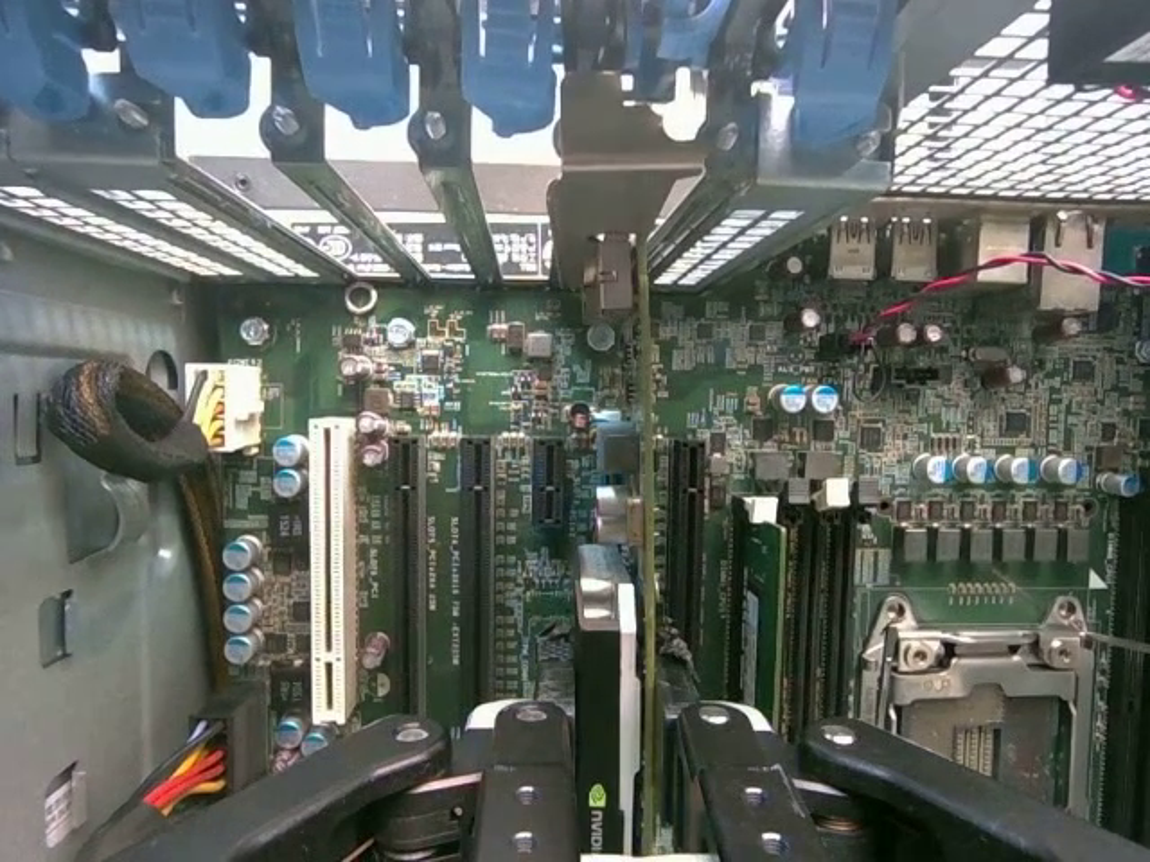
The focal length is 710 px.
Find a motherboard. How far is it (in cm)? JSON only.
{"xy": [884, 507], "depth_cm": 21.6}
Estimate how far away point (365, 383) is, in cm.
20.6
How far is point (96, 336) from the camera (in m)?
0.159
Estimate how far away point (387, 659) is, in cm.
21.0
